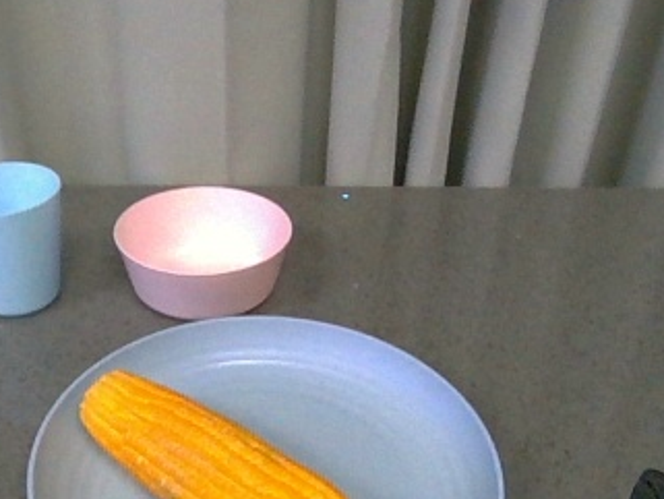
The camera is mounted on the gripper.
Need depth of the point at (563, 290) from the camera.
61.5 cm.

The point at (563, 290) is how far from the point at (25, 342)?
37.7 cm.

Tell me how far into the scene the point at (545, 313) sits, measured from the camera.
58.4 cm.

Determine whether the point at (416, 77) is located at a distance greater than 200 cm from the camera. Yes or no?
No.

Estimate how far from the lens the point at (145, 77) is.
67.3 cm.

What distance separates the point at (518, 36) from the camera?
66.8 cm.

Which is the closer of the two, the point at (25, 342) or the point at (563, 19)?
The point at (25, 342).

